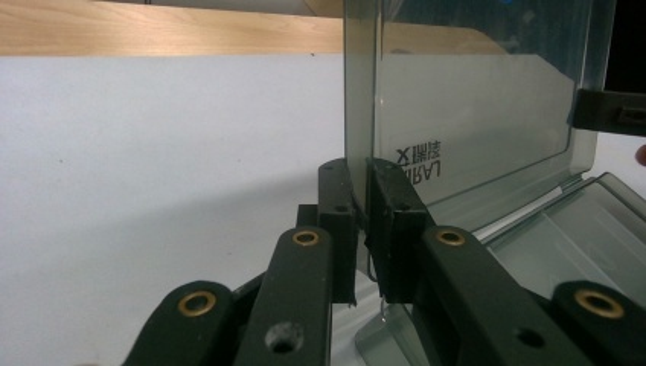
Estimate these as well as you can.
[request] Which of these two is further from the camera: the point at column 252, row 95, the point at column 153, row 104?
[reply] the point at column 252, row 95
[request] I'd like the distance from the camera to the point at column 9, row 177. Roughly is fine.
[reply] 12 centimeters
[request] Camera-to-point at column 168, row 144 range? Roughly is fine.
[reply] 16 centimeters
[request] how far apart the point at column 168, row 144 and the point at column 25, row 80
Roughly is fine.
[reply] 7 centimeters
[request] How far is the point at column 25, row 80 from where the picture was taken? Roughly is fine.
[reply] 15 centimeters
[request] how far away is the point at column 191, row 182 from the camera in this shot
Roughly is fine.
[reply] 15 centimeters
